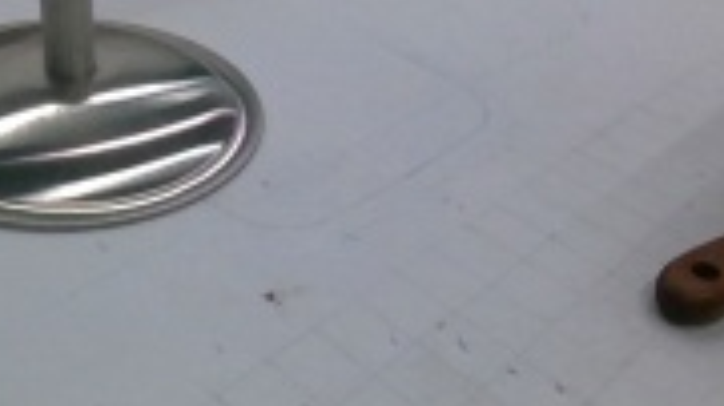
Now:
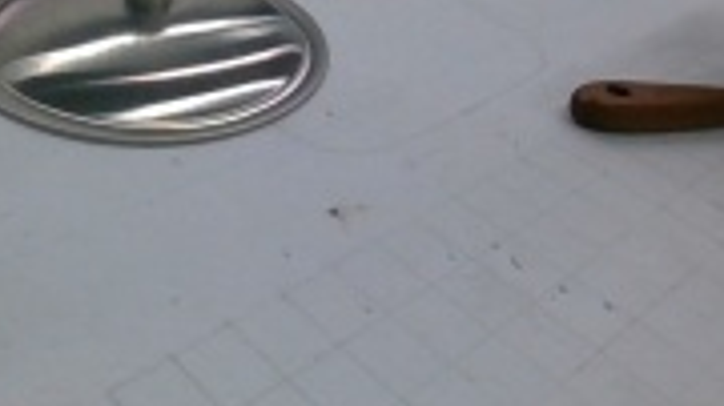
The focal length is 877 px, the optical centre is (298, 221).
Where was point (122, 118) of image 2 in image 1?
[43, 200]
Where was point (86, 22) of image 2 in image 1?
[4, 93]
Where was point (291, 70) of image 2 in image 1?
[225, 137]
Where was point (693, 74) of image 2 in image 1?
[638, 122]
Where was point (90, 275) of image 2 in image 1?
[6, 384]
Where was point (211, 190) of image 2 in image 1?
[138, 278]
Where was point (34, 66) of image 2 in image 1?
out of view
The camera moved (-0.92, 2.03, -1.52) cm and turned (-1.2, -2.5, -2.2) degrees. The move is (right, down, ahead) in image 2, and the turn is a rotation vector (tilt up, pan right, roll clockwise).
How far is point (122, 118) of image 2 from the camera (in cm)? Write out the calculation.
Same point in image 1: (43, 200)
Lens distortion: small
Without the rotation = (43, 200) rotated by (1.2, 2.5, 2.2) degrees = (85, 173)
Parallax in y = 173 - 118 = 55 px
Pixels from centre = 173 - 221 = -48 px
Depth = (focal length × move down - pixels from centre × move ahead) / parallax = (877 × 2.03 - (-48) × (-1.52)) / 55 = (1780.31 - 72.96) / 55 = 1707.35 / 55 = 31.0 cm
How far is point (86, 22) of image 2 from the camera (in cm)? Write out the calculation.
Same point in image 1: (4, 93)
Lens distortion: small
Without the rotation = (4, 93) rotated by (1.2, 2.5, 2.2) degrees = (50, 66)
Parallax in y = 66 - 22 = 44 px
Pixels from centre = 66 - 221 = -155 px
Depth = (focal length × move down - pixels from centre × move ahead) / parallax = (877 × 2.03 - (-155) × (-1.52)) / 44 = (1780.31 - 235.6) / 44 = 1544.71 / 44 = 35.1 cm
